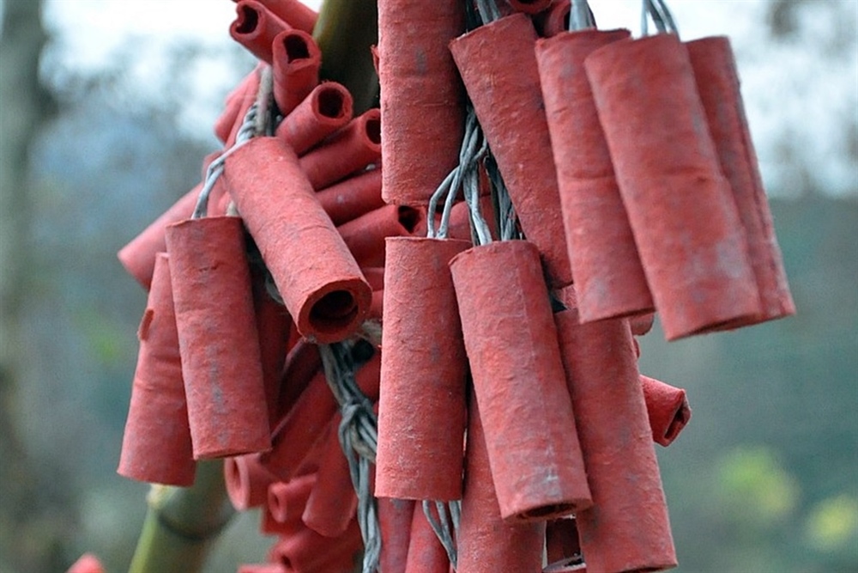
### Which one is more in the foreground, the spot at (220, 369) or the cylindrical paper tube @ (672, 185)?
cylindrical paper tube @ (672, 185)

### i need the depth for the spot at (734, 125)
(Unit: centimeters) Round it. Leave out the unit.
36

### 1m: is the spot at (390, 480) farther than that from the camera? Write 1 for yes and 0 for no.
0

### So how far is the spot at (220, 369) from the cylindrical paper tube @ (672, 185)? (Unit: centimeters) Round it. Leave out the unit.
17

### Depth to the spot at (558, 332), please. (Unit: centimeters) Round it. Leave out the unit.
39

